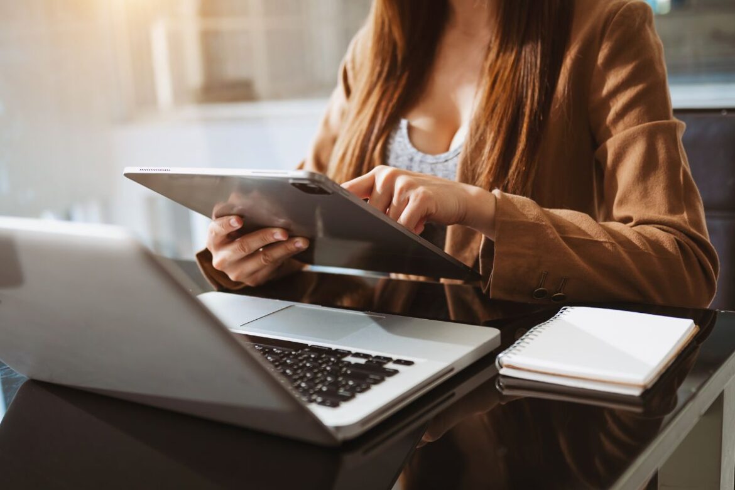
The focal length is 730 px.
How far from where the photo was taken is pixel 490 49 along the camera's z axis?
1.12m

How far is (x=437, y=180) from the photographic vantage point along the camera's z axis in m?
0.79

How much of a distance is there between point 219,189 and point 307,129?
2.00 m

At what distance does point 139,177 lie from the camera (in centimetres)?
75

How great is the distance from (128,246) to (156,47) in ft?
9.12

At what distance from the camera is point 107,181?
9.94 feet

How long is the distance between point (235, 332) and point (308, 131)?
2.04 metres

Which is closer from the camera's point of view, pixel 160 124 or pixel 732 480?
pixel 732 480

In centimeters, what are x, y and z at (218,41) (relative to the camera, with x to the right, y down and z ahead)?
(-57, -78, 283)

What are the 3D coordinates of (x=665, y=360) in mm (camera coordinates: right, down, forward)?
(225, 88, 555)

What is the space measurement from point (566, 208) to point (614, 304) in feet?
1.11

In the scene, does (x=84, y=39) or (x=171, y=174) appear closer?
(x=171, y=174)

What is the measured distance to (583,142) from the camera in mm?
1070

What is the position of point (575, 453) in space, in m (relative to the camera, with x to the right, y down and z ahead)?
(0.12, 0.12, 0.44)

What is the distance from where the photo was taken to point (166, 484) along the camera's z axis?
0.43 meters

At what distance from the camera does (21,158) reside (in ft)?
8.79

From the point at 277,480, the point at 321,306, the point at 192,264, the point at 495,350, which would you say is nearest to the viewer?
the point at 277,480

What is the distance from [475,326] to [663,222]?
0.34 metres

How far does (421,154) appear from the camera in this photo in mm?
1167

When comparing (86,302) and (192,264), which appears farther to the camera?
(192,264)

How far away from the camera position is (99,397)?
0.56 meters

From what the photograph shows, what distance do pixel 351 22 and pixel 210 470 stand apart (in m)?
2.31

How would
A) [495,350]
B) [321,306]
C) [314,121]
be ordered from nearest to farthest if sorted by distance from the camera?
[495,350] → [321,306] → [314,121]
